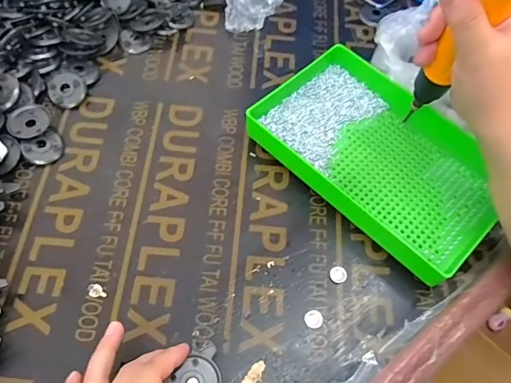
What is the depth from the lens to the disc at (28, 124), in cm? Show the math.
Edge pixels: (5, 122), (50, 122)
Physical size parallel to the image plane ≈ 4.6 cm
Size in pixels = 50 - 5 = 45 px
Focal length ≈ 420 px
Depth = focal length × physical size / size in pixels = 420 × 4.6 / 45 = 42.9 cm
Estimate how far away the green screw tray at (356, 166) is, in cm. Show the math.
Edge pixels: (288, 79), (481, 240)
Physical size parallel to the image plane ≈ 25.7 cm
Size in pixels = √((481 - 288)² + (240 - 79)²) = 251 px
Depth = focal length × physical size / size in pixels = 420 × 25.7 / 251 = 43.0 cm
